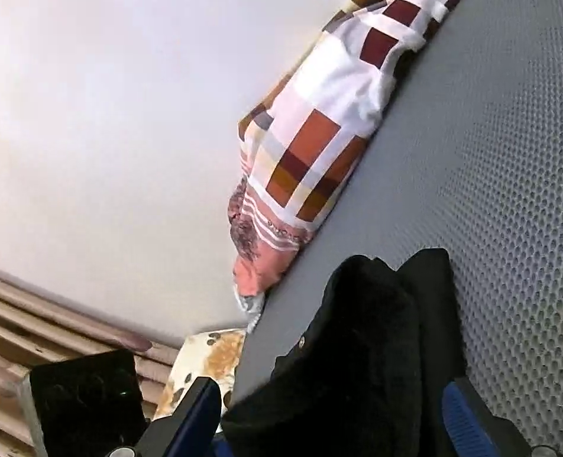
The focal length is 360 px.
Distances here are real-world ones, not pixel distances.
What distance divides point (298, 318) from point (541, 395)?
45.9cm

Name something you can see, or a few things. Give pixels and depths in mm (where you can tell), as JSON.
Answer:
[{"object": "patterned bedding", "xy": [332, 121], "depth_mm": 507}, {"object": "black pants", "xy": [374, 417]}]

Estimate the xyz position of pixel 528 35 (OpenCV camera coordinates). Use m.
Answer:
(0.188, -0.168, 0.214)

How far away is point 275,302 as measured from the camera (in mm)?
782

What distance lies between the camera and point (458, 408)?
85mm

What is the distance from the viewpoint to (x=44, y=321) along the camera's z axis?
1267 mm

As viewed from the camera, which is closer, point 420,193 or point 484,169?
point 484,169

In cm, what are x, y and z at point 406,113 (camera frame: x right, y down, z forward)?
(15.1, -14.8, 42.3)

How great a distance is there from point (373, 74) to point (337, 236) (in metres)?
0.239

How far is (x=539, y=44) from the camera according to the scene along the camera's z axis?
0.653ft

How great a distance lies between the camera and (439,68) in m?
0.368

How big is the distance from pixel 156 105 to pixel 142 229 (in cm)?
39.8

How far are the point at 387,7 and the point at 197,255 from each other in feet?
2.671

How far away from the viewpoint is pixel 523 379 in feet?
0.424

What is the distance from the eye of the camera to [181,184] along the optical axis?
0.866 meters

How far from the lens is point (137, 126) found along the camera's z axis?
767 millimetres

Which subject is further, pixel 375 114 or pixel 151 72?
pixel 151 72

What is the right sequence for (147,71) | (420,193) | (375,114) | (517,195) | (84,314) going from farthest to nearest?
(84,314)
(147,71)
(375,114)
(420,193)
(517,195)
